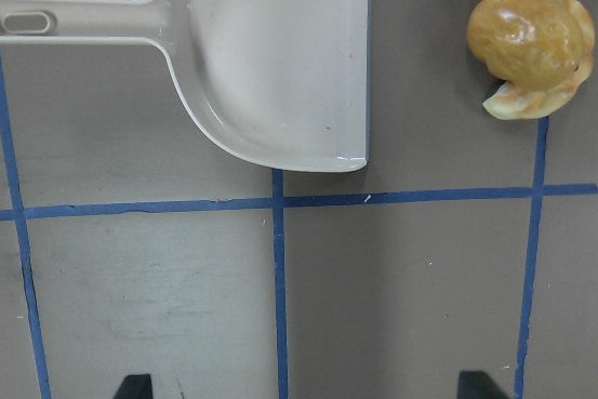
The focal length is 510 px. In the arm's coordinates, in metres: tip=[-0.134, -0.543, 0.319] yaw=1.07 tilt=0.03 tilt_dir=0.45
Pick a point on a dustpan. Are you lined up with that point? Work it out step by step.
Dustpan: pixel (267, 68)
Where the gripper would land: (279, 218)
Offset right in the image ≈ -0.008 m
Offset up in the image ≈ 0.133 m
Image right, in the arm's axes = (cos(yaw), sin(yaw)) = (cos(1.07), sin(1.07)) = (0.480, 0.877)
Image up, in the arm's axes = (-sin(yaw), cos(yaw)) = (-0.877, 0.480)
Move = offset right × image right + offset up × image up = -0.008 × (0.480, 0.877) + 0.133 × (-0.877, 0.480) = (-0.120, 0.057) m
Target = tip + move = (-0.134, -0.543) + (-0.120, 0.057) = (-0.254, -0.486) m
Distance to move = √((-0.120)² + 0.057²) = 0.133 m
Lined up (within 0.02 m)? 0.133 ≥ 0.02, so no
